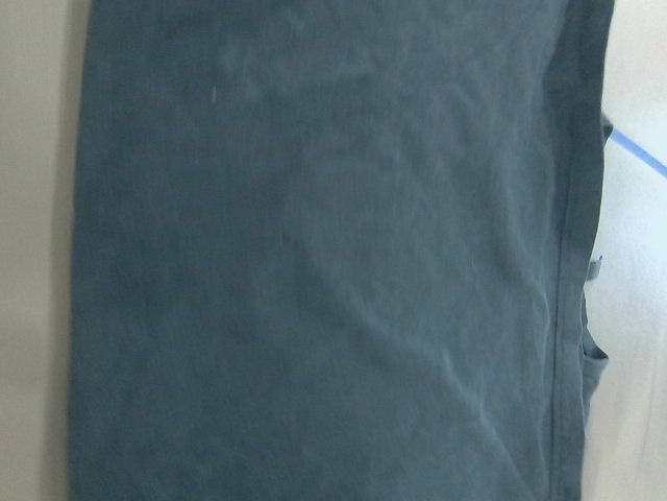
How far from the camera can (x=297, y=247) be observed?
0.239 metres

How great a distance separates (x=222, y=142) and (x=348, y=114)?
7.1 cm

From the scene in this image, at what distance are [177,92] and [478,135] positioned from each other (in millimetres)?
182

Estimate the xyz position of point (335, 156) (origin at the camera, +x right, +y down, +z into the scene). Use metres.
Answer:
(0.001, -0.050, 0.249)

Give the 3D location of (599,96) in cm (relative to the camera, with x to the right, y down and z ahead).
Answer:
(20.1, -11.8, 36.5)

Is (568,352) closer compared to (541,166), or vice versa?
(541,166)

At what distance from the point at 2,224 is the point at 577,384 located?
36.6 centimetres

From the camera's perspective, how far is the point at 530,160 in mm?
325

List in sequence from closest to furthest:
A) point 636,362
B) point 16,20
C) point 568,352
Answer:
point 16,20, point 568,352, point 636,362

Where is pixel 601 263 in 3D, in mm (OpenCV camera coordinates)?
(223, 8, 403)

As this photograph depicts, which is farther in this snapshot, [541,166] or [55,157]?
[541,166]

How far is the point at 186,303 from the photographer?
0.209m

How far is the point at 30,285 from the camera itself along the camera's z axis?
0.594 ft

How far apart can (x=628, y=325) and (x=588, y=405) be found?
0.100 metres

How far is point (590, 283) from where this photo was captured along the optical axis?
0.393 meters

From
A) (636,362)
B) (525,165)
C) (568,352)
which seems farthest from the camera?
(636,362)

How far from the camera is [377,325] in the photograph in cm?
26.5

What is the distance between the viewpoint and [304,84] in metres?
0.241

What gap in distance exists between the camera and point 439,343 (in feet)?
0.946

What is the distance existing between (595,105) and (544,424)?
0.782ft

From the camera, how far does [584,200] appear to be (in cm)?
36.0

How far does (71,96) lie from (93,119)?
0.036 ft

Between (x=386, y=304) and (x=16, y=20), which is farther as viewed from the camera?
(x=386, y=304)
